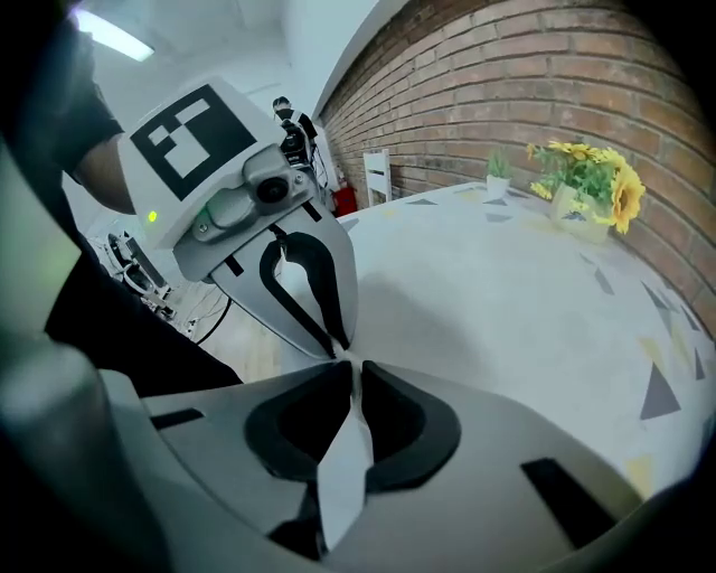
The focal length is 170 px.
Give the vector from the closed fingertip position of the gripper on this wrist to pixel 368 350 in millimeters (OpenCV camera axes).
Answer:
(14, 4, 30)

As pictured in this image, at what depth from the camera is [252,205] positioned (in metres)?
0.082

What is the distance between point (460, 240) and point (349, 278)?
187mm

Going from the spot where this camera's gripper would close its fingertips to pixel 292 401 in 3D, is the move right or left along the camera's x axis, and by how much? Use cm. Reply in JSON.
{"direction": "left", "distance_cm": 1.9}

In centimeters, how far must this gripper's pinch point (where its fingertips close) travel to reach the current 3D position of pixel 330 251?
7.8

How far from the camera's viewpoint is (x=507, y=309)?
127 mm

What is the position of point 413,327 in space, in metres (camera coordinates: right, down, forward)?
(0.045, 0.038, 0.139)

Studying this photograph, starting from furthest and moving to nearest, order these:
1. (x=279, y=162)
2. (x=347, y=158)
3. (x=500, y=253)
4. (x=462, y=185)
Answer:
(x=347, y=158) → (x=462, y=185) → (x=500, y=253) → (x=279, y=162)

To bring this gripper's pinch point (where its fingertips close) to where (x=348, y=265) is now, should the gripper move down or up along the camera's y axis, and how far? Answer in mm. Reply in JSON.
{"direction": "up", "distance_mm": 66}

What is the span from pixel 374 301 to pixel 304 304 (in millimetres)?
77

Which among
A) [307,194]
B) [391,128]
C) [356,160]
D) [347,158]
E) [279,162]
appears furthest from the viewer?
[347,158]

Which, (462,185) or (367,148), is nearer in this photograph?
(462,185)

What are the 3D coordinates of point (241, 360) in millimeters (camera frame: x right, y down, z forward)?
(-859, 563, 1009)

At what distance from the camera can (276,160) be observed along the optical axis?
2.90 inches

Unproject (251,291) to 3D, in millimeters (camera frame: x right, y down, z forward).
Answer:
(-68, 5, 95)

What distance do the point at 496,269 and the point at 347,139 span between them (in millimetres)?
1716

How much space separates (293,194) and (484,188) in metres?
0.518

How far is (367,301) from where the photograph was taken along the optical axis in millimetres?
172

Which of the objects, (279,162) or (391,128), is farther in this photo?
(391,128)

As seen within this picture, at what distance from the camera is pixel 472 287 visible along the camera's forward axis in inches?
6.14

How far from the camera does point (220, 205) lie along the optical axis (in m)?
0.075

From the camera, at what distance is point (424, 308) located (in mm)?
151

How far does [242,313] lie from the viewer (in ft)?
4.481

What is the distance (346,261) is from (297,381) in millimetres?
84

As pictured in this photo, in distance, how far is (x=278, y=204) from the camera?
0.304 feet

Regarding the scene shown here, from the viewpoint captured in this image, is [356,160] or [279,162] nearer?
[279,162]

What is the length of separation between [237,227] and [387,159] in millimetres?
931
